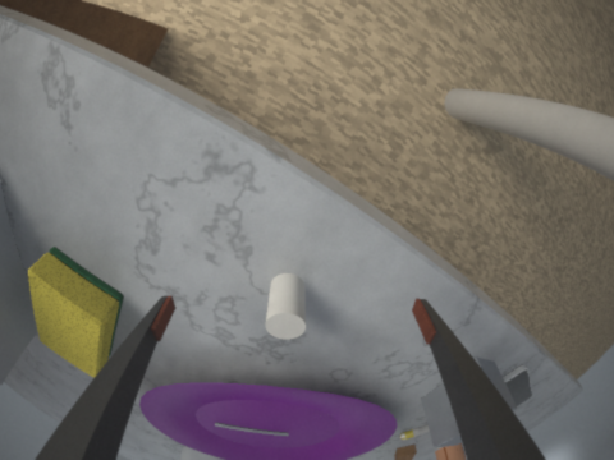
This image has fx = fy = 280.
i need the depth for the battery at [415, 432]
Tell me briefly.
I'd estimate 24.9 cm.
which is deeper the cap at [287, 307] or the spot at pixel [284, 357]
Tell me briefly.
The spot at pixel [284, 357] is deeper.
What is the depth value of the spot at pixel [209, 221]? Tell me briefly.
Around 11.9 cm.
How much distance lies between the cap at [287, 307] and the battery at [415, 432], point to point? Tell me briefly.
The distance is about 28.5 cm.
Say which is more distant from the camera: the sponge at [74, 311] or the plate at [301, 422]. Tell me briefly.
Looks like the plate.
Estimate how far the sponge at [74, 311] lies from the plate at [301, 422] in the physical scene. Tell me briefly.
They're about 21.3 cm apart.
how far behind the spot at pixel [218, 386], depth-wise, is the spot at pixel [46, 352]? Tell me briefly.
by 3.3 cm
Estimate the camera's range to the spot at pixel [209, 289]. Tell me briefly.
Depth: 13.8 cm.
